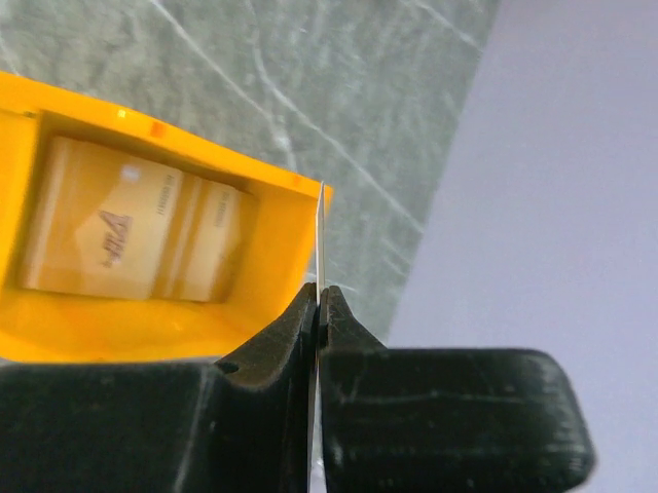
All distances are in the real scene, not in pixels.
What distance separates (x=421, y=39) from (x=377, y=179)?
15.0 centimetres

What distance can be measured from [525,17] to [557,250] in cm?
28.6

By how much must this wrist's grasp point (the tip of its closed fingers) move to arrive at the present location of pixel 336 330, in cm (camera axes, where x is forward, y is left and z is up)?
(-5.2, -0.3, -0.4)

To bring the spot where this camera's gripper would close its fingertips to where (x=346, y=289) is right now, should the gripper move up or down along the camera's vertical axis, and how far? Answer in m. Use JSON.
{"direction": "down", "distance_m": 0.034}

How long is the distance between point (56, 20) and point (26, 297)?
0.475 ft

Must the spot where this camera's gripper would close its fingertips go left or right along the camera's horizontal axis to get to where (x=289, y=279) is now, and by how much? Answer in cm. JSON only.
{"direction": "left", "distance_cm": 3.0}

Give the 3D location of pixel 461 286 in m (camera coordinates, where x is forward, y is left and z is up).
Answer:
(0.499, -0.154, -0.052)

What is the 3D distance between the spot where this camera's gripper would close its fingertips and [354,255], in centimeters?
29.6

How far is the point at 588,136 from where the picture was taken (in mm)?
427

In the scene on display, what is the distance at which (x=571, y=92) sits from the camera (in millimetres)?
444

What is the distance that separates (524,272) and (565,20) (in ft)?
0.959

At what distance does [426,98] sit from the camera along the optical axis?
1.488 ft

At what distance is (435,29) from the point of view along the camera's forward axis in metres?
0.429

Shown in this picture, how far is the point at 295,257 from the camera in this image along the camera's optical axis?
0.277 m

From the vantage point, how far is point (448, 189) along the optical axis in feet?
1.722

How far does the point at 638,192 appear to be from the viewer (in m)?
0.393

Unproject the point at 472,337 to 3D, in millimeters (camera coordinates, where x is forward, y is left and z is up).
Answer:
(481, -162, -112)

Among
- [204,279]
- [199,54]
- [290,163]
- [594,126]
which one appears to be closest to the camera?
[199,54]

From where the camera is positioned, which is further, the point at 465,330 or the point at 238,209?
the point at 465,330

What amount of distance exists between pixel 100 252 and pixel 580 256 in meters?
0.433

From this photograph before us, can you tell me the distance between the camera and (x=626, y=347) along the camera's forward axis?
0.383 meters

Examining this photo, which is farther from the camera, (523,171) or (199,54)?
(523,171)

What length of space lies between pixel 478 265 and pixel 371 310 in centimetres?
14.1

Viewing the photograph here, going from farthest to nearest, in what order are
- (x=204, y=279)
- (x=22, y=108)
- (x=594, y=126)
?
(x=594, y=126) > (x=204, y=279) > (x=22, y=108)

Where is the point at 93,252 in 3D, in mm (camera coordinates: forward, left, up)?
(231, 140, -5)

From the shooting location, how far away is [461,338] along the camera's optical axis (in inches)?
19.29
